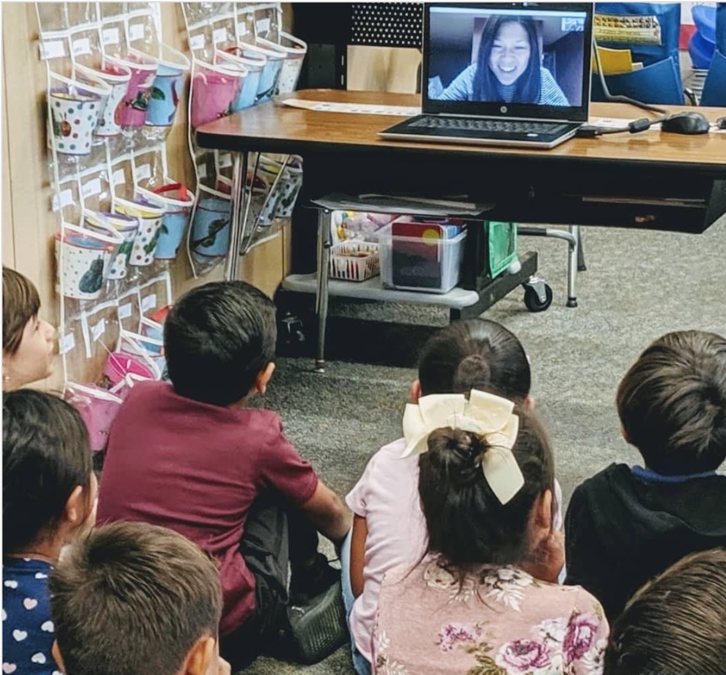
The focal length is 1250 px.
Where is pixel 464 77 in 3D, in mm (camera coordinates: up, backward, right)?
(584, -2809, 228)

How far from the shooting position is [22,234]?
2.42 metres

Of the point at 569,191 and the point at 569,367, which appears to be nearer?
the point at 569,191

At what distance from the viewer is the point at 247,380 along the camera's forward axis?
195cm

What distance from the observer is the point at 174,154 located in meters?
2.94

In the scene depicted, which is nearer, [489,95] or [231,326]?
[231,326]

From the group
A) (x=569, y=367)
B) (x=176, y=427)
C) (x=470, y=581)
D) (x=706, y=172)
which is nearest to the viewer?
(x=470, y=581)

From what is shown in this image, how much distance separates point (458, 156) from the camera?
257cm

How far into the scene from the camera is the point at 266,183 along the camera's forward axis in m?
3.14

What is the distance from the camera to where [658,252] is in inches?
173

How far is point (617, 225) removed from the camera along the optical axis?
2.67 meters

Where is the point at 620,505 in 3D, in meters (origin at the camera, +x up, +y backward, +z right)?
(-0.23, -1.69, 0.35)

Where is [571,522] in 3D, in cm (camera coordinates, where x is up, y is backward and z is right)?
(-26, -177, 29)

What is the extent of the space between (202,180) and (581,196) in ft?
3.17

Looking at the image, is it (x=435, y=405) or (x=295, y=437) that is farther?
(x=295, y=437)

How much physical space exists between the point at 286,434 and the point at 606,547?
1.29m

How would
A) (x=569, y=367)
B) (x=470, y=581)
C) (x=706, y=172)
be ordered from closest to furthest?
(x=470, y=581), (x=706, y=172), (x=569, y=367)

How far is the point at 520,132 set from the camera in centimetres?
266

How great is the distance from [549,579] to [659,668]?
0.67m

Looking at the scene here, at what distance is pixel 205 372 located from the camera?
6.31ft

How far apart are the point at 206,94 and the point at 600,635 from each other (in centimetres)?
188

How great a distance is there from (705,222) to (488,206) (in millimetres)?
467

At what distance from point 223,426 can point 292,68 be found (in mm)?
1586
